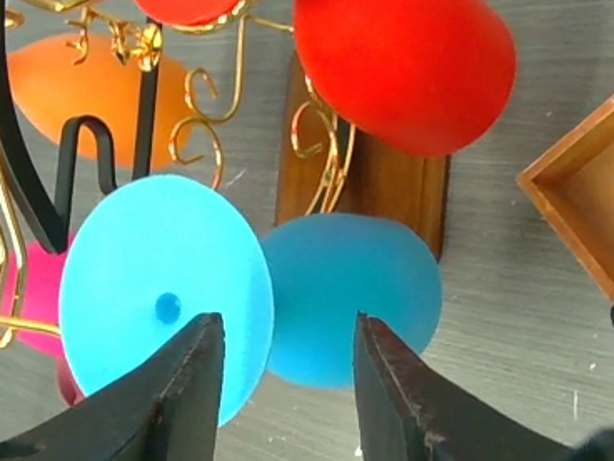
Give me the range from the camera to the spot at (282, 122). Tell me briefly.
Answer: Around 52 cm.
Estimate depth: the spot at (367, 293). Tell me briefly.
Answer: The depth is 26 cm.
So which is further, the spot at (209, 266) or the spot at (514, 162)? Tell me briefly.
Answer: The spot at (514, 162) is more distant.
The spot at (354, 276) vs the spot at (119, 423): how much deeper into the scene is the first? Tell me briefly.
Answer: Around 17 cm deeper.
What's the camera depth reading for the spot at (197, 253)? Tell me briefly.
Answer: Maybe 18 cm.
